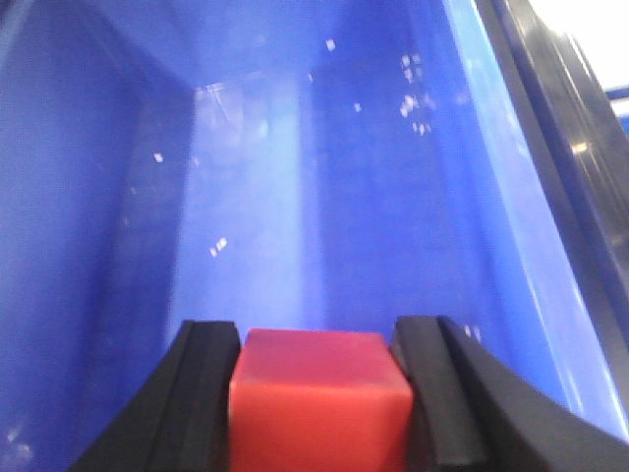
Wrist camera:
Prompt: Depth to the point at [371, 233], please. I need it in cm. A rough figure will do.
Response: 42

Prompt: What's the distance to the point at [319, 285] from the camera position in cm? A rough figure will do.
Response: 40

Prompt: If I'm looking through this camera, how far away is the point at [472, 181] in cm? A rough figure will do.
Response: 30

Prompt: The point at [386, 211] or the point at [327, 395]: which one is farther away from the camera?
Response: point at [386, 211]

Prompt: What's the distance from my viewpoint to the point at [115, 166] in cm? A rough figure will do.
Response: 49

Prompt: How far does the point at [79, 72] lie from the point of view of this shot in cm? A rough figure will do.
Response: 46

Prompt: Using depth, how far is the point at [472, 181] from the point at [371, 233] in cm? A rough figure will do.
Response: 13

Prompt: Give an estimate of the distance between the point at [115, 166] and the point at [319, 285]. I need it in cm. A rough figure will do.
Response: 25

